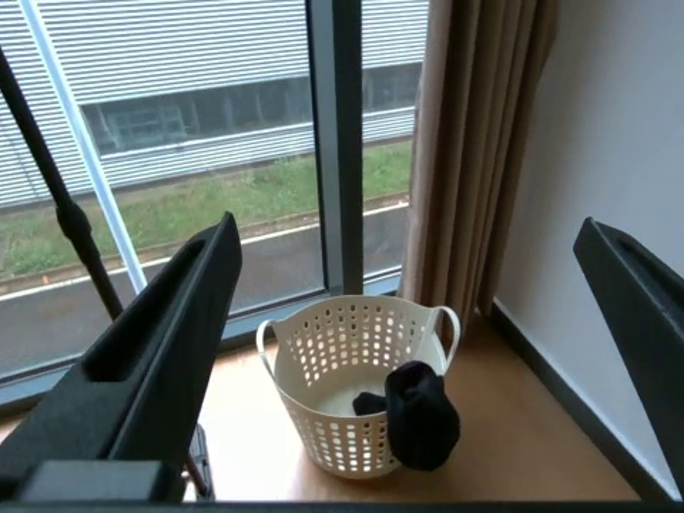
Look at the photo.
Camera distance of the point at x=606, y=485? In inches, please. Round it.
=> 44 in.
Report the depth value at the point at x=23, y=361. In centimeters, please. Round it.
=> 142 cm.
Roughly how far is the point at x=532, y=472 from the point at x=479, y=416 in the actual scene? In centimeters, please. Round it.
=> 19 cm.
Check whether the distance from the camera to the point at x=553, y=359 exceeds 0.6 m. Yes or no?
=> Yes.
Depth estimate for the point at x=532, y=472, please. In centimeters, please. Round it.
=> 116 cm.
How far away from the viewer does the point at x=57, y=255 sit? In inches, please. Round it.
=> 50 in.
